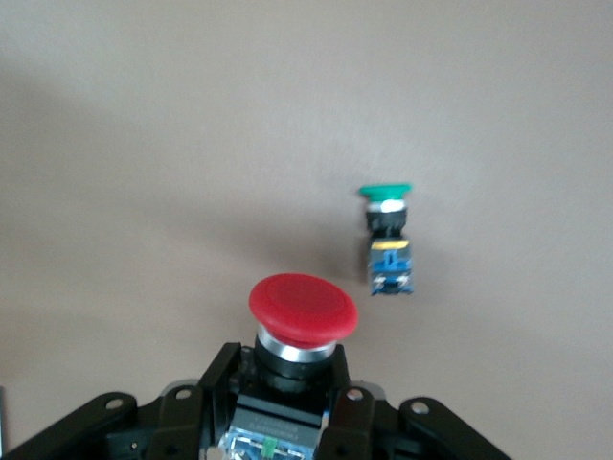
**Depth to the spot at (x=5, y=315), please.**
The camera is 0.33 m from the spot at (x=5, y=315).

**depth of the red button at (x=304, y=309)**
Its depth is about 0.13 m.

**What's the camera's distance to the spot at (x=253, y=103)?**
0.29 m.

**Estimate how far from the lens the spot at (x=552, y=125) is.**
Somewhere near 0.27 m.

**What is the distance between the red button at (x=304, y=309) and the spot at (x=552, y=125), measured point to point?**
0.25 m or so.

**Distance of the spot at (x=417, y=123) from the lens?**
Depth: 0.28 m.

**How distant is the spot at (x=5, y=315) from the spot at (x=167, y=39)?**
Just about 0.28 m.

